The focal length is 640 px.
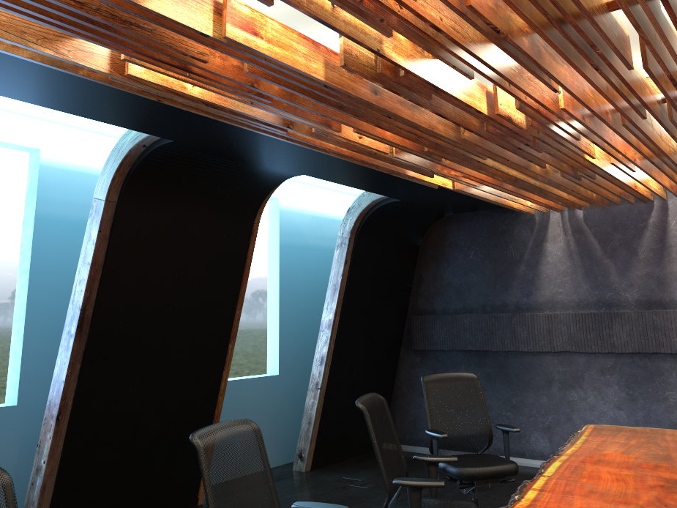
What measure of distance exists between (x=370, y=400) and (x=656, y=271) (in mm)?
4464

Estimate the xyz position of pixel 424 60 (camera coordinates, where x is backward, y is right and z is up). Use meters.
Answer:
(-3.26, 0.45, 1.01)

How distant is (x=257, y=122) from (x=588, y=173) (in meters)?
3.18

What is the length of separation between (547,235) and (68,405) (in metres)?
5.59

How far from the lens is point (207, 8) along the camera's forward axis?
270cm

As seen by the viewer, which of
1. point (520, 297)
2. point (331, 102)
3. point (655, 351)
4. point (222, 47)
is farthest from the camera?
point (520, 297)

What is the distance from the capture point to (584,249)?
766cm

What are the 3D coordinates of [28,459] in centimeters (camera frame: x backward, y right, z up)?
(-570, -262, -171)

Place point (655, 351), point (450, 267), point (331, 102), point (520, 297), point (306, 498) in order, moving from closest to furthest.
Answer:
point (331, 102)
point (306, 498)
point (655, 351)
point (520, 297)
point (450, 267)

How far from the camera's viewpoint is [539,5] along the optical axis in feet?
8.11

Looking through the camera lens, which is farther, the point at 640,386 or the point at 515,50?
the point at 640,386

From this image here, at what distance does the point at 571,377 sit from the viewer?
7696mm

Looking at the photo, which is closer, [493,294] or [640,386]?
[640,386]

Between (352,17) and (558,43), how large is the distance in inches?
38.3

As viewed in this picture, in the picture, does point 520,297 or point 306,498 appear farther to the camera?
point 520,297

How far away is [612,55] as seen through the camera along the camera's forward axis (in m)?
3.14

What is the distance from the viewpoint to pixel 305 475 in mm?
7659

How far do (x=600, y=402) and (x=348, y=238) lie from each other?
11.0 ft

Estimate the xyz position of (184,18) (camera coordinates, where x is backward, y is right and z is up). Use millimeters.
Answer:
(-2587, -647, 983)

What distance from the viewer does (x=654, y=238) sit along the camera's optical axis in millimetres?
7215

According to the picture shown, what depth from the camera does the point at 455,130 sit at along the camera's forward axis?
448 cm

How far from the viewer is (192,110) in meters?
3.69

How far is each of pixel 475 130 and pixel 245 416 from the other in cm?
487
